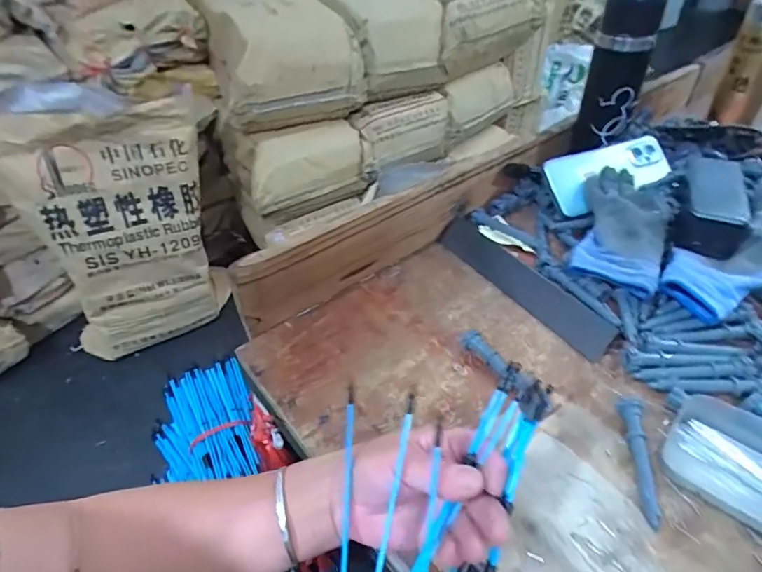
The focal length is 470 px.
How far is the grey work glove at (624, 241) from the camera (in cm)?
50.8
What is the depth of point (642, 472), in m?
0.339
